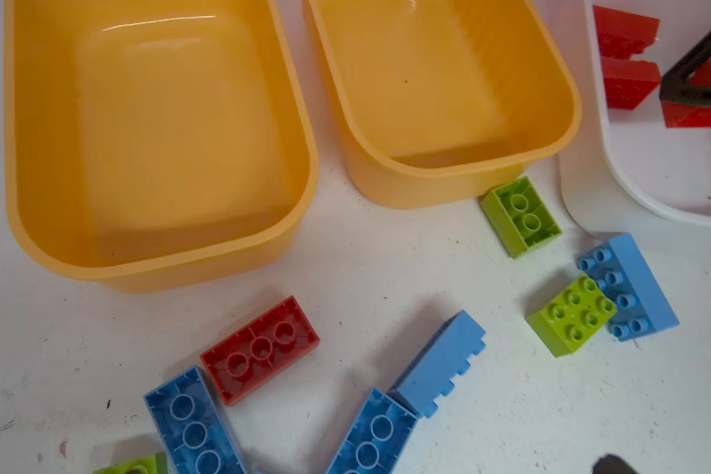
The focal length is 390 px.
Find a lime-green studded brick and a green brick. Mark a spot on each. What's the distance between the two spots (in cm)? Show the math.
Lime-green studded brick: pixel (513, 205), depth ≈ 28.1 cm
Green brick: pixel (567, 322), depth ≈ 25.9 cm
Offset in the image plane ≈ 8.0 cm
Depth offset = 28.1 − 25.9 = 2.2 cm
Straight-line distance = √(offset in the image plane² + depth offset²) = √(8.0² + 2.2²) = 8.3 cm
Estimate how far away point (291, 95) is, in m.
0.245
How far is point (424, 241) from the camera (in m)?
0.290
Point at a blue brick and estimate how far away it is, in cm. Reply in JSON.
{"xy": [200, 445], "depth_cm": 21.3}
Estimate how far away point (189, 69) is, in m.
0.315
